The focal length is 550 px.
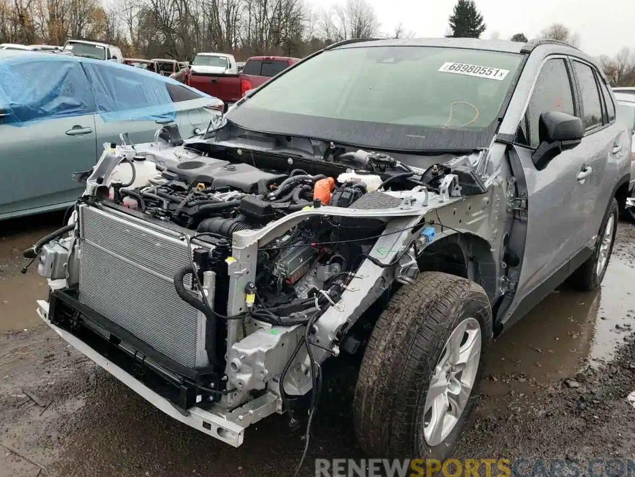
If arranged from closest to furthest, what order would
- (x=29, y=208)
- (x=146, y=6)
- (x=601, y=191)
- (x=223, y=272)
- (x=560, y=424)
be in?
1. (x=223, y=272)
2. (x=560, y=424)
3. (x=601, y=191)
4. (x=29, y=208)
5. (x=146, y=6)

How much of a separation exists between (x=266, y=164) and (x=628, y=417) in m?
2.52

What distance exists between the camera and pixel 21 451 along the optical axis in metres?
2.59

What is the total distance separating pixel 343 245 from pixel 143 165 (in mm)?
1344

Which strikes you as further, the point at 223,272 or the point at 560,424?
the point at 560,424

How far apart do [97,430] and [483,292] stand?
6.55 feet

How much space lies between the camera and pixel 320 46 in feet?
165

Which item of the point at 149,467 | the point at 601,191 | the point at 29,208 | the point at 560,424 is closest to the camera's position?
the point at 149,467

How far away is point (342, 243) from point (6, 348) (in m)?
2.43

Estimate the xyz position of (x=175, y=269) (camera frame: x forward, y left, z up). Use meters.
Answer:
(2.21, 0.57, -0.12)

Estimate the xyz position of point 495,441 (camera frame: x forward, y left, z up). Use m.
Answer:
(2.83, -0.91, -1.05)

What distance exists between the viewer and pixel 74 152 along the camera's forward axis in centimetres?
534

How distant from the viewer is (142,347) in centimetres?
235

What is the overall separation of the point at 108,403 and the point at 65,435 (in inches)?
11.4

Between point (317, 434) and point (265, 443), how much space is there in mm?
264

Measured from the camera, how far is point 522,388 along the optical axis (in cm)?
336

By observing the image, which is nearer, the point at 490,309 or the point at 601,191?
the point at 490,309

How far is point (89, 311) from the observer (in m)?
2.61

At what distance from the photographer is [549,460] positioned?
2.71 m

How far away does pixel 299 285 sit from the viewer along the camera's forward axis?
232 centimetres

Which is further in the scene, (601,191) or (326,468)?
(601,191)

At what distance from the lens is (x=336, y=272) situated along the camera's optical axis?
2.32 metres

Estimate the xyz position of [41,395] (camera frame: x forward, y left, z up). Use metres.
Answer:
(3.01, 1.49, -0.85)
